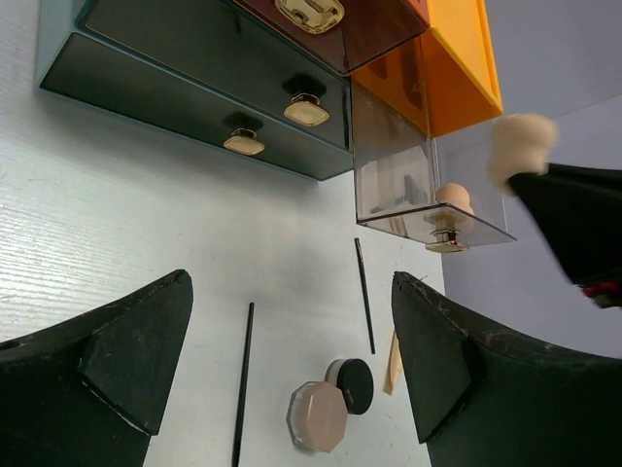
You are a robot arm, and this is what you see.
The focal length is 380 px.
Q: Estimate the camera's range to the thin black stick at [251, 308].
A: 38 centimeters
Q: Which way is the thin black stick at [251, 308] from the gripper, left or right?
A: left
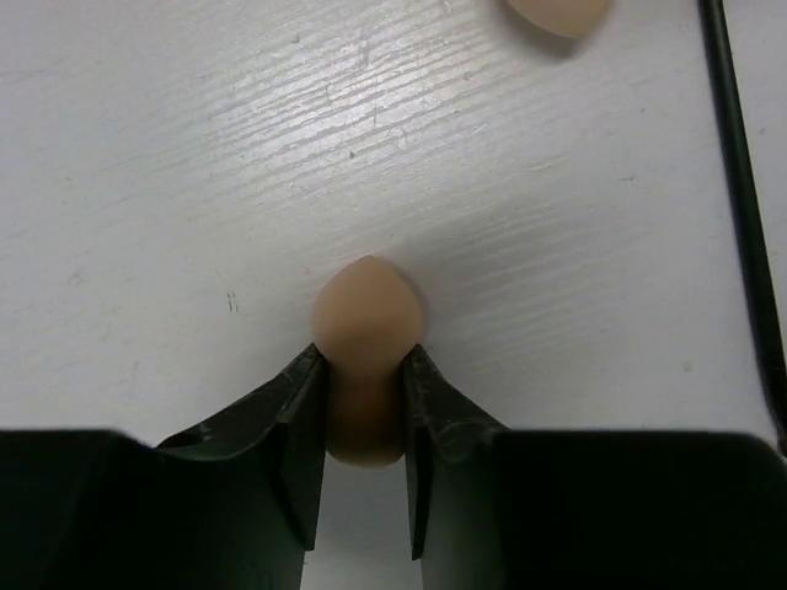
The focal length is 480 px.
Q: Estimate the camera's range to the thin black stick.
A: 15 centimeters
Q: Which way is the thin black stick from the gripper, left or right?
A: right
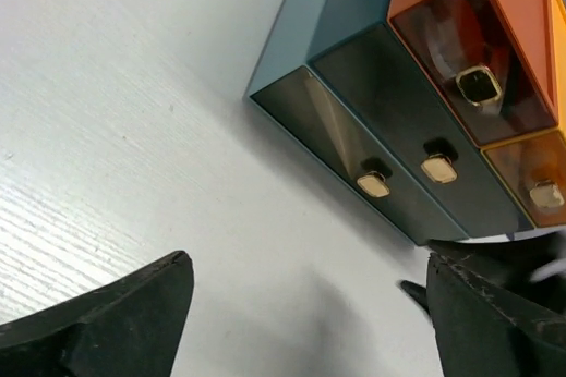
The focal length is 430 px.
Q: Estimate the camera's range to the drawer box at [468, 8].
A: 29 centimeters
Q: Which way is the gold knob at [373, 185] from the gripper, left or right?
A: right
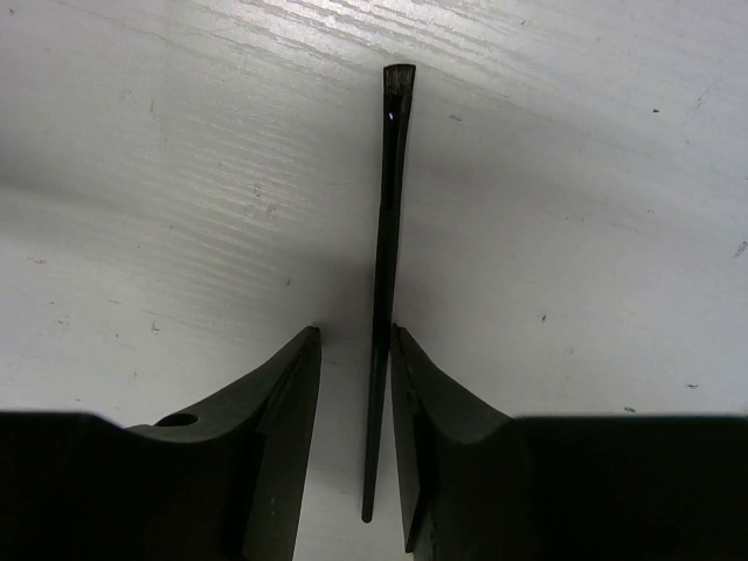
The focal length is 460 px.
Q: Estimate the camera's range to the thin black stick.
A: 12 centimeters
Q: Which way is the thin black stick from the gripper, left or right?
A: right
